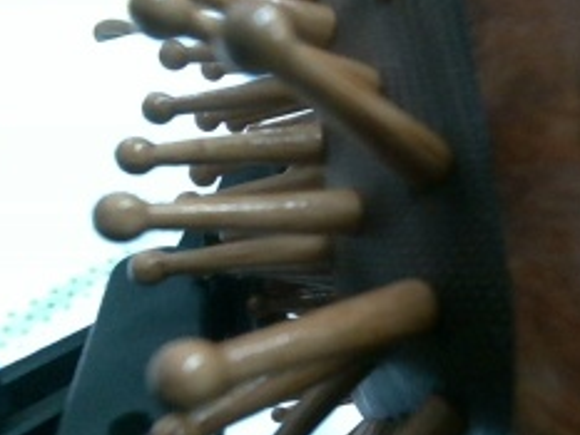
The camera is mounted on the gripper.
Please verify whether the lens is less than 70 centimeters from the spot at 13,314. yes
